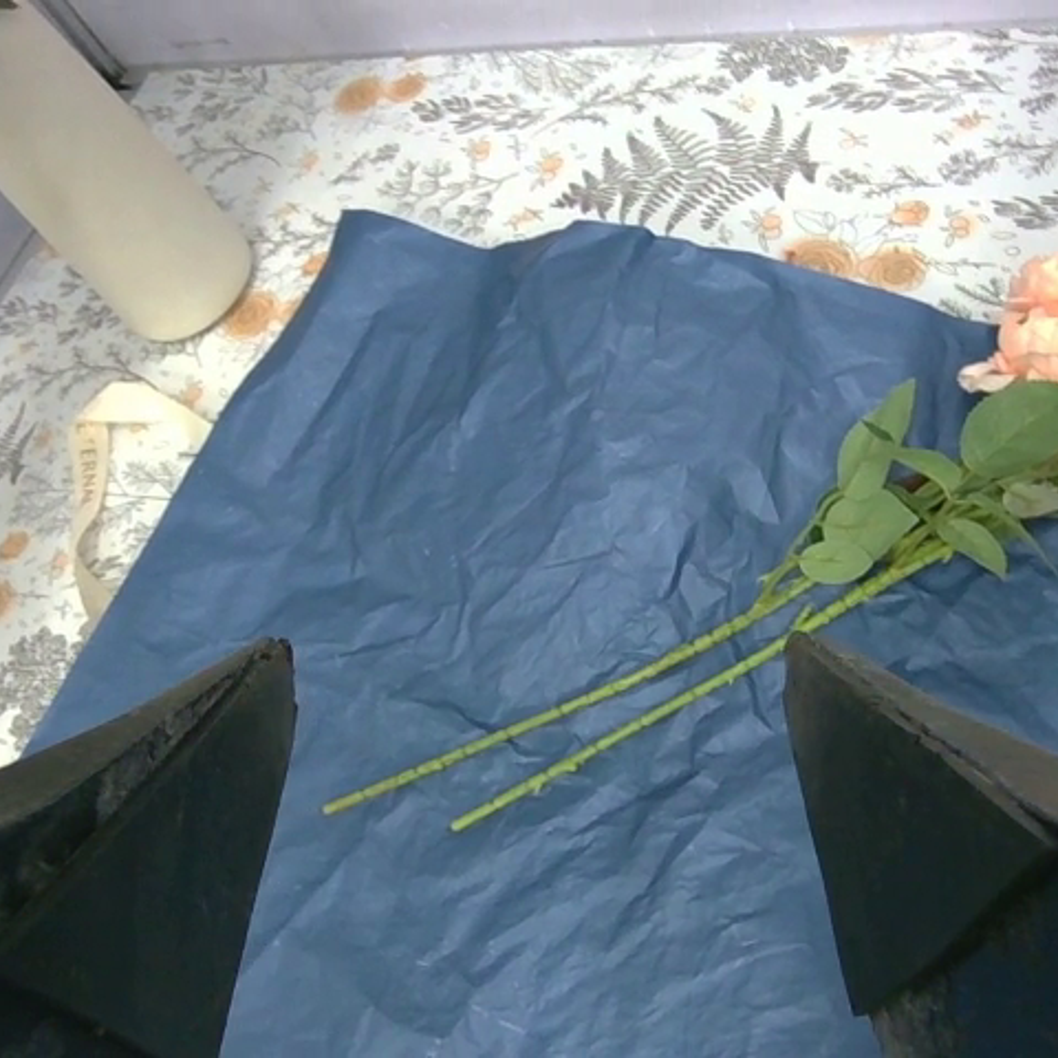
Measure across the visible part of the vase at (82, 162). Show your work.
True span: about 8.6 cm
Edge pixels: (24, 215), (136, 115)
Apparent span = sqrt((136 - 24)^2 + (215 - 115)^2) = 150 px
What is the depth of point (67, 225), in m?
0.551
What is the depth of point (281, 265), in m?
0.640
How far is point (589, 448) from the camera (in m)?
0.450
